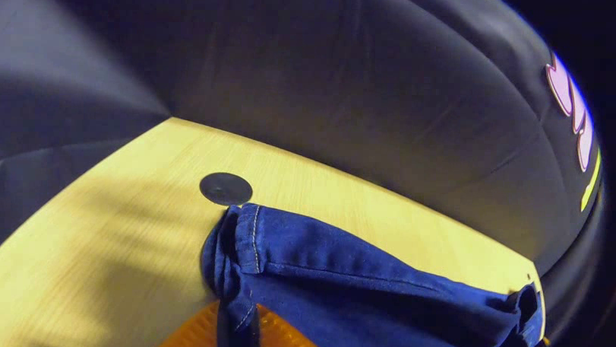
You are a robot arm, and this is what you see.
Point to the table, then give the depth in mm.
Answer: 90,268, 107mm
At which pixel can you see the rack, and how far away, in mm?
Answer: not found
Along the viewing direction, how far away is the dark round disc in mm?
Answer: 239
Point to the jeans.
Answer: 364,297
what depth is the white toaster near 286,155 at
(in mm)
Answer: white toaster not visible
